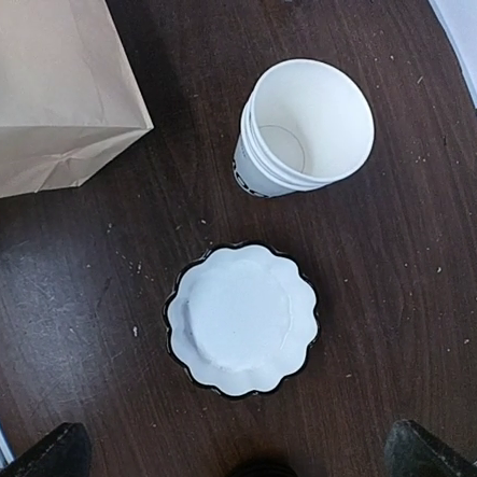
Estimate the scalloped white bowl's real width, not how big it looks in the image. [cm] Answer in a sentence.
The width of the scalloped white bowl is 13.2 cm.
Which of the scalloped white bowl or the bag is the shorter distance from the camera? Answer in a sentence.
Comparing the scalloped white bowl and the bag, the smaller distance from the camera belongs to the bag.
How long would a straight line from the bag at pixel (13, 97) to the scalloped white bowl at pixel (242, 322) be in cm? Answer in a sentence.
The direct distance between the bag at pixel (13, 97) and the scalloped white bowl at pixel (242, 322) works out to 27.2 cm.
